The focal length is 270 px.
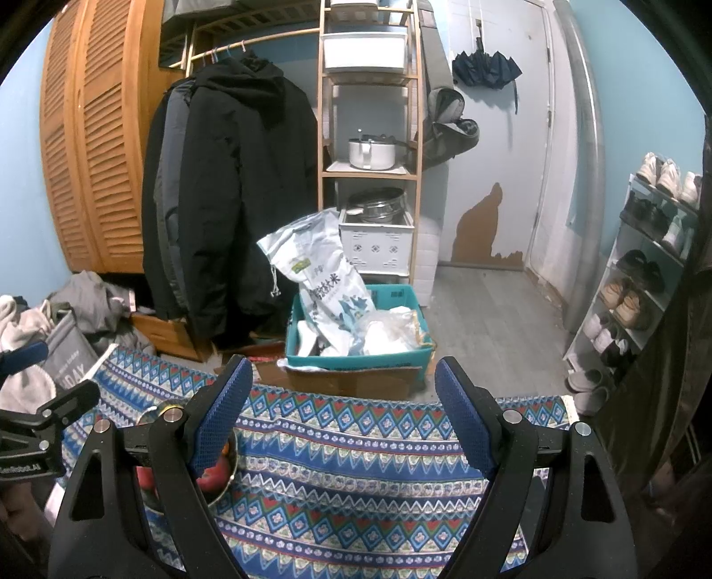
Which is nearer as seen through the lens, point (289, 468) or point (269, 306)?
point (289, 468)

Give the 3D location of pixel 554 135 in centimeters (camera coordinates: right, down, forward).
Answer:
(127.1, -92.3, 109.6)

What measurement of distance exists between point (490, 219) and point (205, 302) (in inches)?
63.05

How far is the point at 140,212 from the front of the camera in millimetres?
652

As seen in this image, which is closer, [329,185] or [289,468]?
[289,468]

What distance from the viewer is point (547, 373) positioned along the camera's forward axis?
90.7cm

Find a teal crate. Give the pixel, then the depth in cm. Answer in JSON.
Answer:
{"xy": [356, 351], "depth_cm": 64.9}

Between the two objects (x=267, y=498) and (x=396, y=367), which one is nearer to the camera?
(x=267, y=498)

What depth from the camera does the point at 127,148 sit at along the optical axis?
53.9cm

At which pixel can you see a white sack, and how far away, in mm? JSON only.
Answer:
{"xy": [321, 276], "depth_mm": 689}

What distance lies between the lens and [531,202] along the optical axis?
55.09 inches

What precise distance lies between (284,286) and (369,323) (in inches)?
9.20

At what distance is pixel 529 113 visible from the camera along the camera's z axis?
110.1cm

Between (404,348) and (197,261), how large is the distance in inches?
21.20

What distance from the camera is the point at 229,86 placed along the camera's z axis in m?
0.516

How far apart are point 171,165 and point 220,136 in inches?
5.71

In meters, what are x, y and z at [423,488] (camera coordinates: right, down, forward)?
(0.127, 0.321, 0.339)

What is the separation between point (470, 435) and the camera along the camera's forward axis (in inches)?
2.92

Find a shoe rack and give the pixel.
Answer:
[641,276]

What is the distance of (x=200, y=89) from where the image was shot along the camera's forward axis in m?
0.481
